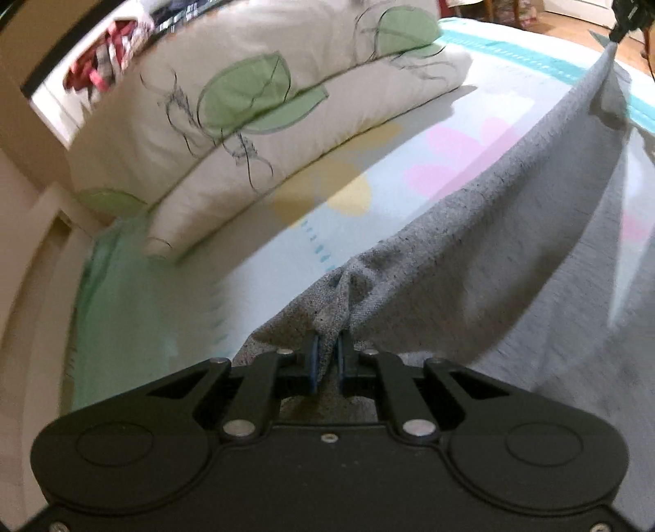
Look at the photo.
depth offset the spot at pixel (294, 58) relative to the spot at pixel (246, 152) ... -6 cm
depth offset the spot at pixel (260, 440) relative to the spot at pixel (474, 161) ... -27 cm
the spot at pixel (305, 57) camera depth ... 32 cm
